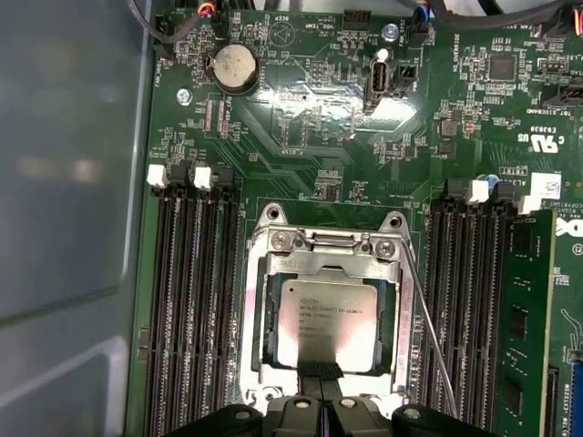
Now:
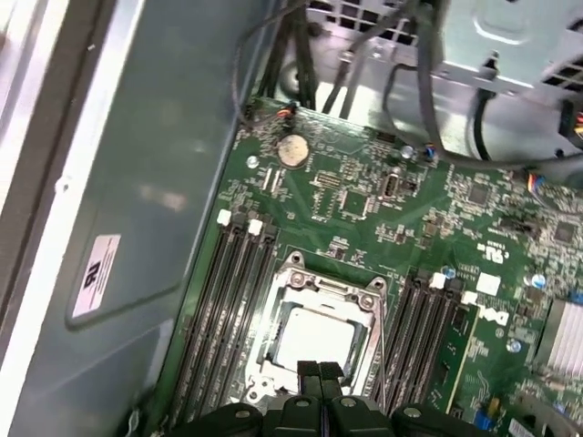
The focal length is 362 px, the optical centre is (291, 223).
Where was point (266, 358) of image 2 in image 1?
[263, 360]
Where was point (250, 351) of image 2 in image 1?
[241, 357]
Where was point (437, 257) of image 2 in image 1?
[467, 165]
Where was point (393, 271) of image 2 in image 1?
[410, 199]
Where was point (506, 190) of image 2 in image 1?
[539, 52]
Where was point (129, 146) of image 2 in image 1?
out of view
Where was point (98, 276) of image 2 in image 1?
out of view
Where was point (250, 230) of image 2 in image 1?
[196, 185]
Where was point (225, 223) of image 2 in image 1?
[161, 183]
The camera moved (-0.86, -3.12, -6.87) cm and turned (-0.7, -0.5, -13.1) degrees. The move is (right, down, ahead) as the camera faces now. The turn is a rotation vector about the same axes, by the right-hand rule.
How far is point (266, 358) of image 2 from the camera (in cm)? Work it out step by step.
In image 1: (263, 360)
Lens distortion: small
Without the rotation = (263, 360) rotated by (0.7, 0.5, 13.1) degrees = (237, 345)
Shift in x = 237 - 266 = -29 px
Pixels from centre = 237 - 291 = -54 px
Depth = (focal length * move right - pixels from centre * move ahead) / shift = (362 * (-0.86) - (-54) * (-6.87)) / (-29) = (-311.32 - 370.98) / (-29) = -682.3 / (-29) = 23.5 cm
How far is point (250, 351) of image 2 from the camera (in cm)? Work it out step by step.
In image 1: (241, 357)
Lens distortion: small
Without the rotation = (241, 357) rotated by (0.7, 0.5, 13.1) degrees = (216, 337)
Shift in x = 216 - 250 = -34 px
Pixels from centre = 216 - 291 = -75 px
Depth = (focal length * move right - pixels from centre * move ahead) / shift = (362 * (-0.86) - (-75) * (-6.87)) / (-34) = (-311.32 - 515.25) / (-34) = -826.57 / (-34) = 24.3 cm
